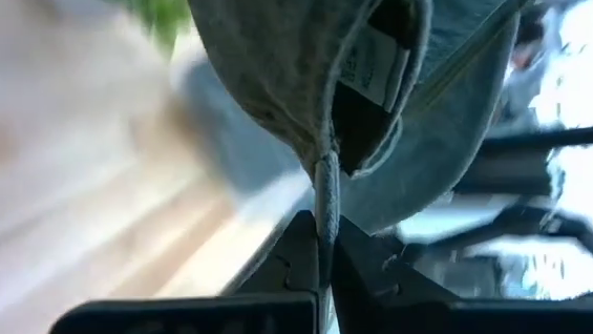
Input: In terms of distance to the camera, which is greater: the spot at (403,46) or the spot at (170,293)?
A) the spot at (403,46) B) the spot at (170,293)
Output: B
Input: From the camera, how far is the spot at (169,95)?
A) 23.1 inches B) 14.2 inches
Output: B
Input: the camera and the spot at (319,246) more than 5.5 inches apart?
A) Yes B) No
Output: B
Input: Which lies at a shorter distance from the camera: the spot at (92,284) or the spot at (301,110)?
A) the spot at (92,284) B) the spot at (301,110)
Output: B
